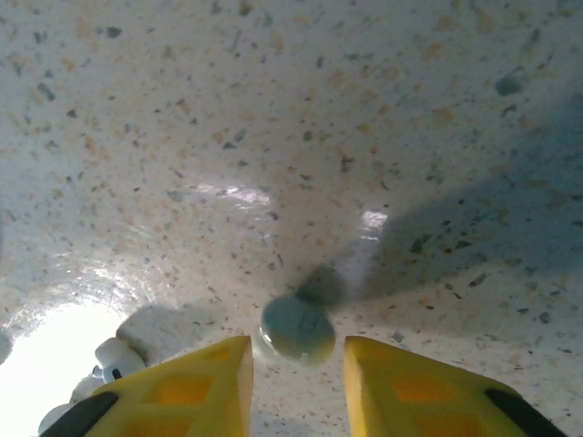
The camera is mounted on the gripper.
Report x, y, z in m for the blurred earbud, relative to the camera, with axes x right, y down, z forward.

0.001, 0.028, 0.092

